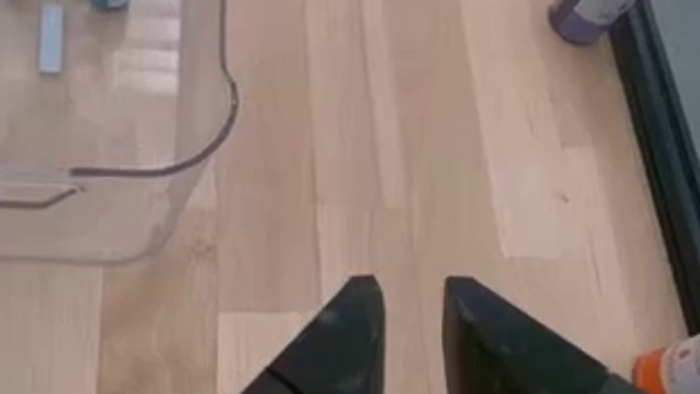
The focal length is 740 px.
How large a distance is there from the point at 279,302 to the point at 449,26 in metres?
0.20

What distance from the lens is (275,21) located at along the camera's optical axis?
38.5cm

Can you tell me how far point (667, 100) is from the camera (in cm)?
42.2

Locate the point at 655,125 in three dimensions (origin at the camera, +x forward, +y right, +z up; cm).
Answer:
(41.4, 17.1, 4.0)

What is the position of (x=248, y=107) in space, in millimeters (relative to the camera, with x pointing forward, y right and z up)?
(359, -51, 44)

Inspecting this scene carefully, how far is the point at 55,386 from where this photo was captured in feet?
0.93

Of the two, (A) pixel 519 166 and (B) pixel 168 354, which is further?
(A) pixel 519 166

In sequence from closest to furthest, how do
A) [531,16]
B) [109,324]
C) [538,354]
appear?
[538,354], [109,324], [531,16]

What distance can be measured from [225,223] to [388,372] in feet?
0.33

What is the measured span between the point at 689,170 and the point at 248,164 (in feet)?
0.79

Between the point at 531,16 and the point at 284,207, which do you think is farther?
the point at 531,16

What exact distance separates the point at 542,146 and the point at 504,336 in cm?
33.8

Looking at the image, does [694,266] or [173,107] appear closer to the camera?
[173,107]

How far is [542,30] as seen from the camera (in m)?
0.44

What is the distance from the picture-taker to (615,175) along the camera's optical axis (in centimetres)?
41.3

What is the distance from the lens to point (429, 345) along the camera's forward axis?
13.32 inches

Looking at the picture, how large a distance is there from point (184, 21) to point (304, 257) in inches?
5.37

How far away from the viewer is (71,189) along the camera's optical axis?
0.23 m

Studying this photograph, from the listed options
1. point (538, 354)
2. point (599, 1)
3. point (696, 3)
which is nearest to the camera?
point (538, 354)

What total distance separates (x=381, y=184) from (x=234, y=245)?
0.269 feet

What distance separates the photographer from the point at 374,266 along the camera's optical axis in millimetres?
346

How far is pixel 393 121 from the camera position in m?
0.38

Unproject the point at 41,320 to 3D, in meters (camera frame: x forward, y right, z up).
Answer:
(0.291, -0.125, -0.050)
